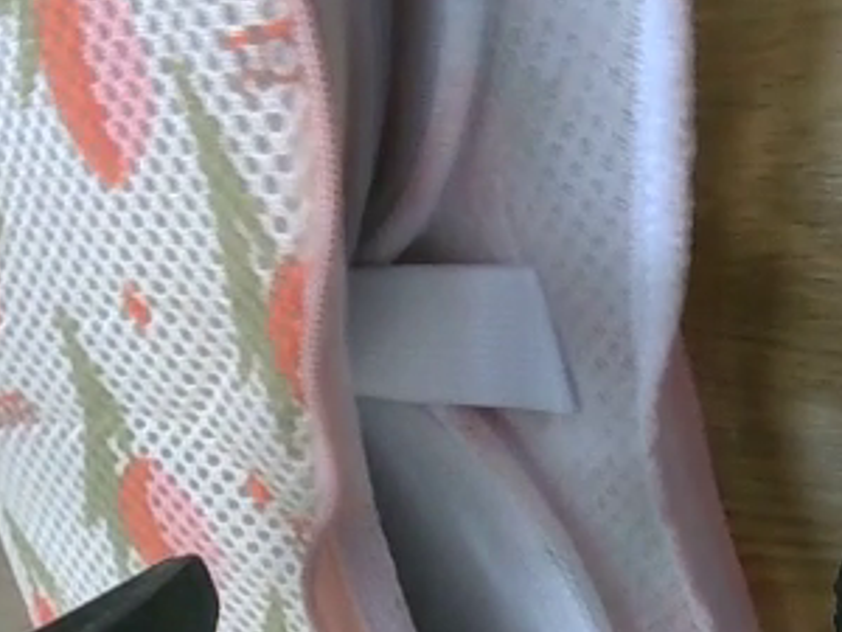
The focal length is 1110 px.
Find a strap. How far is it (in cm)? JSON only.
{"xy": [439, 332], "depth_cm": 15.0}
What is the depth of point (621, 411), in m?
0.143
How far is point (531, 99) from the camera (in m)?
0.132
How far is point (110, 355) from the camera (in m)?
0.161
